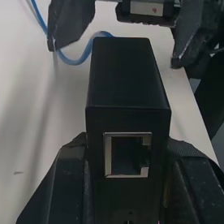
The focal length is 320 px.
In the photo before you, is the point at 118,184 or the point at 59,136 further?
the point at 59,136

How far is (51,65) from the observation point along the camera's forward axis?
32.6 cm

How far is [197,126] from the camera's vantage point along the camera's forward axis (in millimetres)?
315

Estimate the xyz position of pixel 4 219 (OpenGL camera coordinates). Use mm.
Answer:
(-62, -62, -179)

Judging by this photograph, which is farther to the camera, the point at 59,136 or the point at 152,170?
the point at 59,136

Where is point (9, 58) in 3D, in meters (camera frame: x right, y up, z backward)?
(-0.103, 0.053, -0.316)

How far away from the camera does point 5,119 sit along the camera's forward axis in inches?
9.65

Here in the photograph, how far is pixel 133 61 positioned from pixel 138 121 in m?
0.029

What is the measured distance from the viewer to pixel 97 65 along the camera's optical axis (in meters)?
0.097

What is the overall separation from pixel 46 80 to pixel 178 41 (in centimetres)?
19.9

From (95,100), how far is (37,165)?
15.0 cm

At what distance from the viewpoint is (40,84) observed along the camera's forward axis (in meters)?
0.297

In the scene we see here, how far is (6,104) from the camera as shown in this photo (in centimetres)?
26.0

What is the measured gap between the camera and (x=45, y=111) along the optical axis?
266mm

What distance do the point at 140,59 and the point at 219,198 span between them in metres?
0.052

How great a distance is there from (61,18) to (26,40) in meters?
0.227

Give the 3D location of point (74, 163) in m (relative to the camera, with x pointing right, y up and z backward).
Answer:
(-0.009, -0.012, -0.075)

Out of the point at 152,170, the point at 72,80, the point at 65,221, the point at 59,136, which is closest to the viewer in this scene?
the point at 65,221

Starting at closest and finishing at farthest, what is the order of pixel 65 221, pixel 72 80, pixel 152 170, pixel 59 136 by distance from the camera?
pixel 65 221, pixel 152 170, pixel 59 136, pixel 72 80

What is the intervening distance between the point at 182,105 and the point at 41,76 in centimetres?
14.7

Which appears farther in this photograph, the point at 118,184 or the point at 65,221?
the point at 118,184

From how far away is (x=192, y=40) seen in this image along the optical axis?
121 millimetres

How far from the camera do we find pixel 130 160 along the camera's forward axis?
8.0 centimetres
